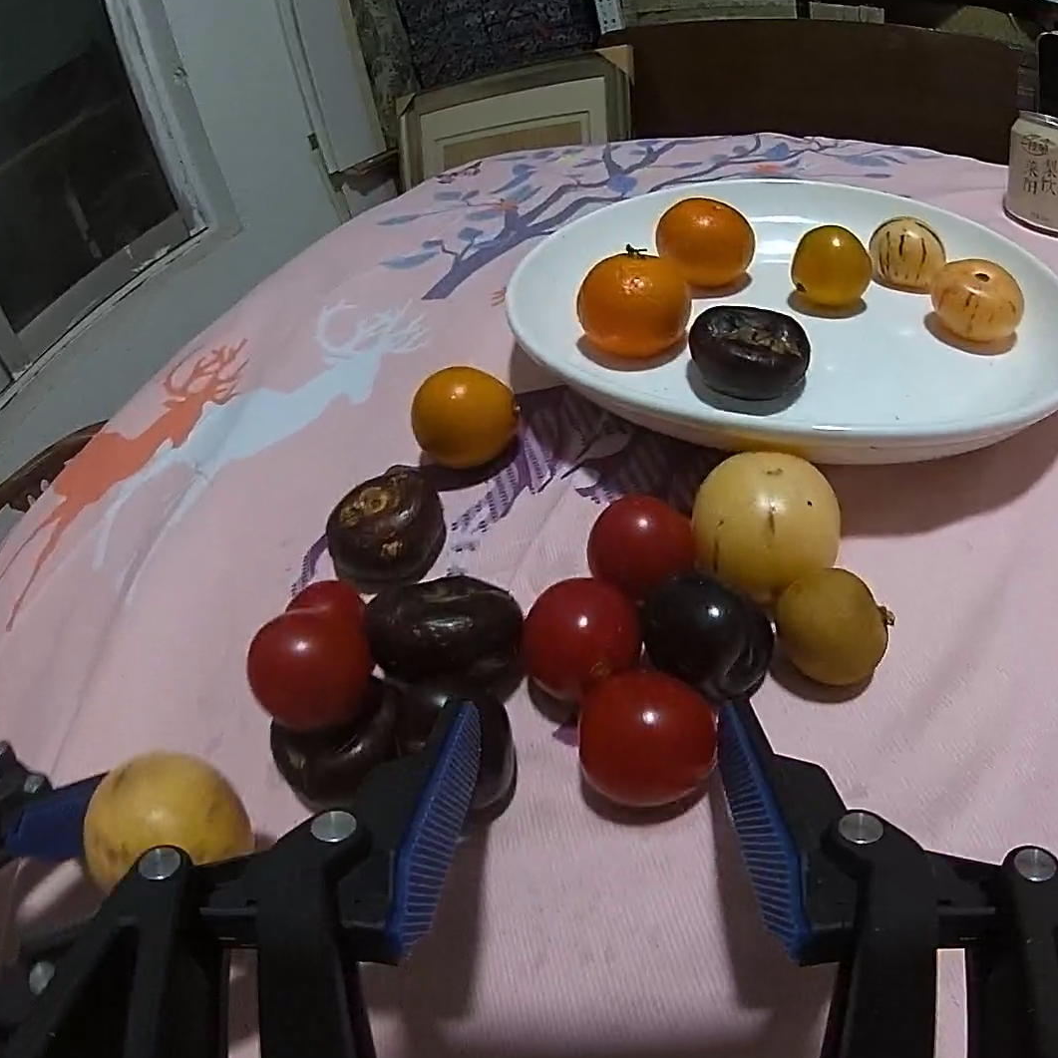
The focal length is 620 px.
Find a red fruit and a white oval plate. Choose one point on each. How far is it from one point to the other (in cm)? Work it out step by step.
Red fruit: at (582, 629), depth ≈ 14.3 cm
White oval plate: at (886, 390), depth ≈ 21.0 cm
Gap across the image ≈ 13.9 cm
Depth gap = 21.0 - 14.3 = 6.7 cm
Total distance = sqrt(gap across the image^2 + depth gap^2) = sqrt(13.9^2 + 6.7^2) = 15.4 cm
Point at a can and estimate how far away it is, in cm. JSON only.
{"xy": [1047, 170], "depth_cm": 28.8}
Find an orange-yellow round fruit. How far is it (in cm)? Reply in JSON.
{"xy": [704, 237], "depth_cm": 25.3}
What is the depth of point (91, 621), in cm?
21.0
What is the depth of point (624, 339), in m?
0.227
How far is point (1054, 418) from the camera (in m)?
0.196
